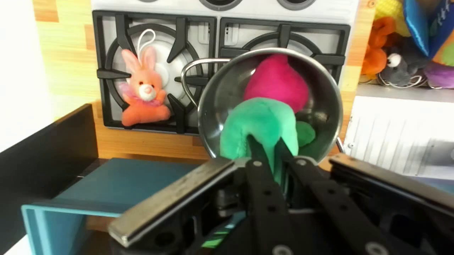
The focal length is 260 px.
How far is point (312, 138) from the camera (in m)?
0.256
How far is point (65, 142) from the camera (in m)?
0.312
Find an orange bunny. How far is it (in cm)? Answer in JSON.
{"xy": [144, 91], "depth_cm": 28.3}
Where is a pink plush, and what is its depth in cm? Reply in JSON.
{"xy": [275, 83], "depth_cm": 23.8}
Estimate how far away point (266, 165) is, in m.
0.125
